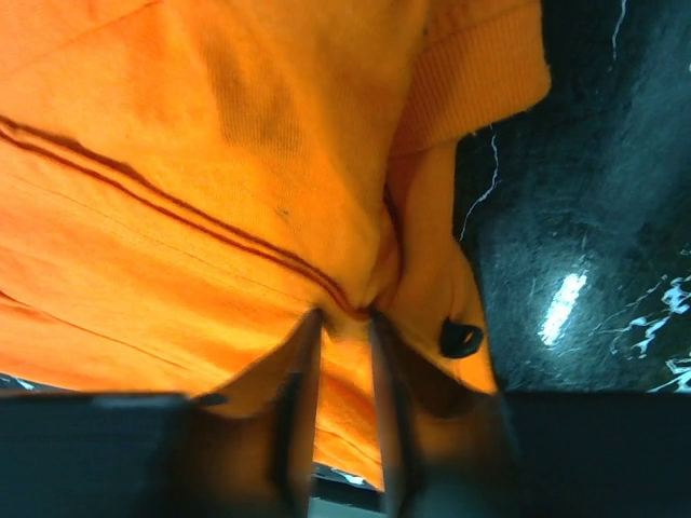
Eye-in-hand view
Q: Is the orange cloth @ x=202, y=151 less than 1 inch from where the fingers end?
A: No
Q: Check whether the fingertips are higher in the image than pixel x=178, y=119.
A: No
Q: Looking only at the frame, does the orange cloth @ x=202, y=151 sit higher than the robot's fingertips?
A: Yes
